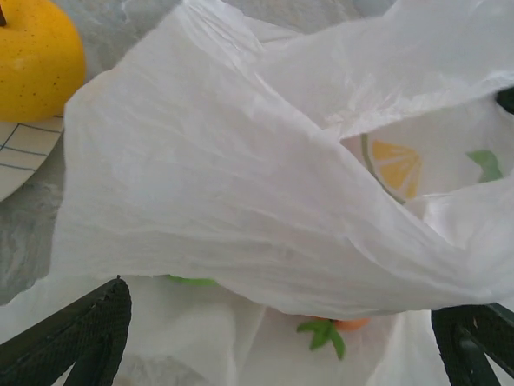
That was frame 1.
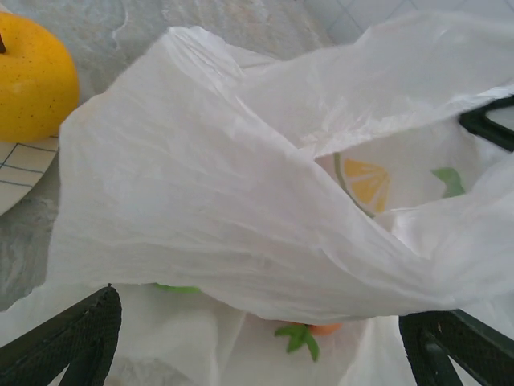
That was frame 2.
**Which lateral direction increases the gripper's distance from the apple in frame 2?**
Right

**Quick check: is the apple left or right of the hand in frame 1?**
Left

